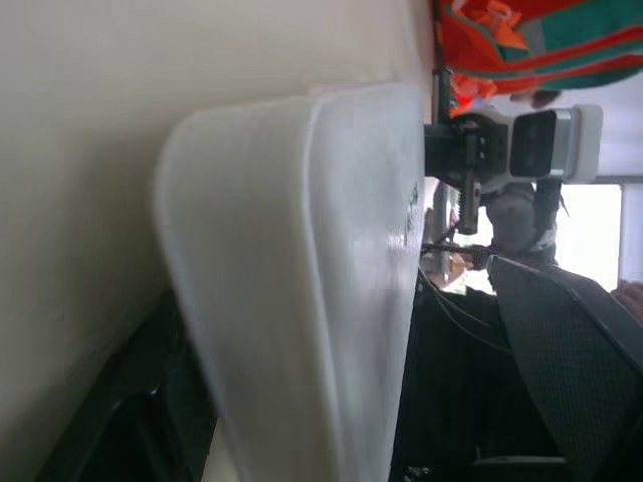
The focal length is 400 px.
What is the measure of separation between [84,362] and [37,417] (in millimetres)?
10

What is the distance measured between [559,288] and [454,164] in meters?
0.228

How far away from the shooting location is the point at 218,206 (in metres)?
0.055

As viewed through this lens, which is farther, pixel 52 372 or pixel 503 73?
pixel 503 73

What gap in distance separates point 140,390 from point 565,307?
2.79 inches

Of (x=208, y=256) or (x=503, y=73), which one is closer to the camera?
(x=208, y=256)

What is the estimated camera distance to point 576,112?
228mm

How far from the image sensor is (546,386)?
3.01 inches

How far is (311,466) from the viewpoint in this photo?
0.066 metres

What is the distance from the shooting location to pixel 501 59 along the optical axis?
46.1cm

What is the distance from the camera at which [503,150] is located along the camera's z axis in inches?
10.35

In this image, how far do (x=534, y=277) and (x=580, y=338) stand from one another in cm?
1.7

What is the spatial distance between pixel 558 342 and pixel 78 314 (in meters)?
0.084

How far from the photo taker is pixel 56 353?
6.4 cm

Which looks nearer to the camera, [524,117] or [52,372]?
[52,372]

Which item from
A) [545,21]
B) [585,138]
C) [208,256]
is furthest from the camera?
[545,21]

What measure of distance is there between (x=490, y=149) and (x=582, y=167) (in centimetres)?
5.6

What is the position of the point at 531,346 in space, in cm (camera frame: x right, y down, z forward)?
(4.4, 2.2, 8.2)

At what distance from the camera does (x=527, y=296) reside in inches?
3.23

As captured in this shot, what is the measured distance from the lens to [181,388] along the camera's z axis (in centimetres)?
6.1

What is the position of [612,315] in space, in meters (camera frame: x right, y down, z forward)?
(0.047, 0.012, 0.063)

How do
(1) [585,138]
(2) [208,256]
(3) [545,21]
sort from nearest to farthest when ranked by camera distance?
(2) [208,256] → (1) [585,138] → (3) [545,21]

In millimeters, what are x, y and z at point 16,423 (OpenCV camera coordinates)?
(-47, 28, 60)
